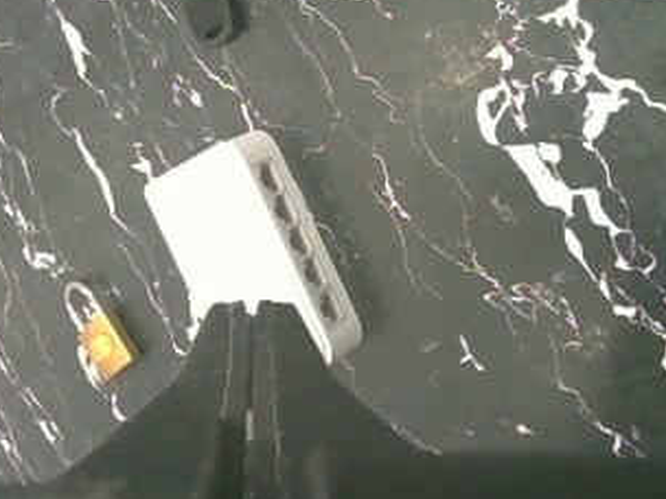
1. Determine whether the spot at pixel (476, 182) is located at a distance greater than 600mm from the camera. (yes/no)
No
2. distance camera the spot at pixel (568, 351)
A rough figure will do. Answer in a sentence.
As far as I can tell, the spot at pixel (568, 351) is 349mm from the camera.
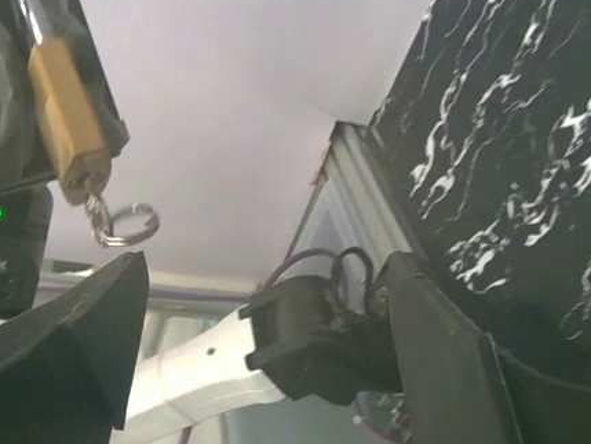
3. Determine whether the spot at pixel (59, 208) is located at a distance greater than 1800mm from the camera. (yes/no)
No
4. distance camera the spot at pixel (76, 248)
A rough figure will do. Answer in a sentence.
As far as I can tell, the spot at pixel (76, 248) is 793mm from the camera.
